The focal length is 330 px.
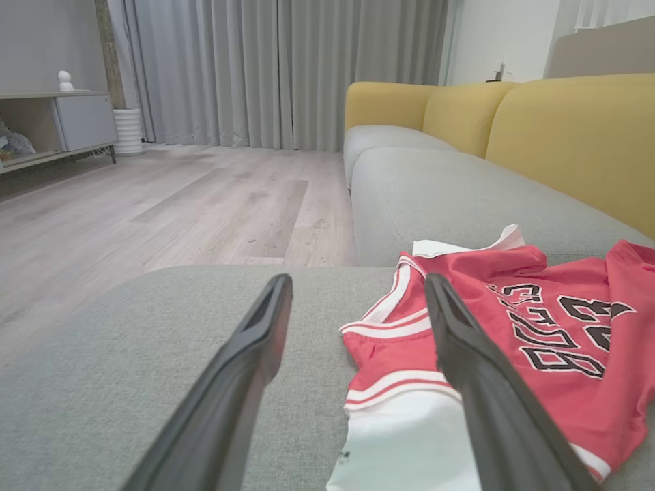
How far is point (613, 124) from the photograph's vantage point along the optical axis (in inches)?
30.37

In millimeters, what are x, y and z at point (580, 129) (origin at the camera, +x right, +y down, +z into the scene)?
(722, -334, 892)

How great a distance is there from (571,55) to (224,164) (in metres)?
2.349

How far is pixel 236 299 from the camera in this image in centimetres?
33.2

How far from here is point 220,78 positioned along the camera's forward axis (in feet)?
10.914

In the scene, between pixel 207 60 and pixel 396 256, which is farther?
pixel 207 60

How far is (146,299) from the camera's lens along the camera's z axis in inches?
13.56

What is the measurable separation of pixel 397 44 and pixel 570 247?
3.279m

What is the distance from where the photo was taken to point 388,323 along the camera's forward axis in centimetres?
27.1

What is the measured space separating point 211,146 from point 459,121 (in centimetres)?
255.5

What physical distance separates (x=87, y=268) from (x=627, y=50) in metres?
1.992

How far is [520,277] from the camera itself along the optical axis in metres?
0.350

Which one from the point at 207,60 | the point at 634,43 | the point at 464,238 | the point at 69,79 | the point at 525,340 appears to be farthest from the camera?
the point at 207,60

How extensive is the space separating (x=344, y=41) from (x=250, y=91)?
1016 millimetres

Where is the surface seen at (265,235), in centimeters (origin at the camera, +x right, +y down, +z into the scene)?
(-25.9, -4.1, 142.9)

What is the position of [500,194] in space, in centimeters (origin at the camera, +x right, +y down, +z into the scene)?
(39.9, -12.0, 74.2)

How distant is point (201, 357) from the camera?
252 millimetres

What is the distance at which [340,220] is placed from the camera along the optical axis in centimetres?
161.2

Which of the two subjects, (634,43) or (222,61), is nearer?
(634,43)

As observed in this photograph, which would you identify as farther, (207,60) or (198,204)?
(207,60)

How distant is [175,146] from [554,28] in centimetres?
317.0

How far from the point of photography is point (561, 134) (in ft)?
3.174

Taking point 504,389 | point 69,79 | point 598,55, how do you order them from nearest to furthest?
point 504,389 < point 598,55 < point 69,79
